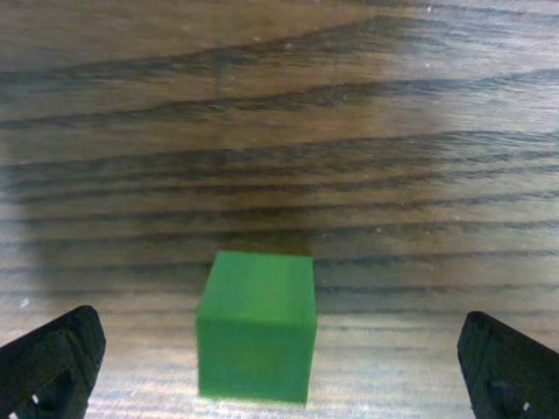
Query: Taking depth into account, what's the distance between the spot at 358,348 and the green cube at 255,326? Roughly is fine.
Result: 0.05 m
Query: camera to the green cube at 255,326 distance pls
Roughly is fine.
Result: 0.08 m
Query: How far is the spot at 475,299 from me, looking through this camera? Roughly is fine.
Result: 0.11 m
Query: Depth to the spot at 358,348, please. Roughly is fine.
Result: 0.12 m
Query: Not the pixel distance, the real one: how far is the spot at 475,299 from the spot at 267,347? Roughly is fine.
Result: 0.06 m
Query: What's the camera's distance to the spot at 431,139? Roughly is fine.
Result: 0.09 m
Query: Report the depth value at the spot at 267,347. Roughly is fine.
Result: 0.08 m
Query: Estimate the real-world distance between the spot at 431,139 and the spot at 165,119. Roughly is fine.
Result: 0.06 m
